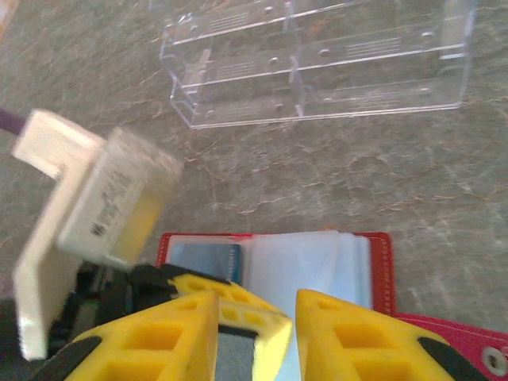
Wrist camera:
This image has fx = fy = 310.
I need to line up with the red wallet at (383, 265). How far sideways, in cm? right by 6.8
Figure out the distance from the fingertips to the blue card at (207, 261). Measure in cm. 12.2
how far ahead of the gripper tips is the red wallet at (383, 265) along its axis
Measure in cm. 6.4
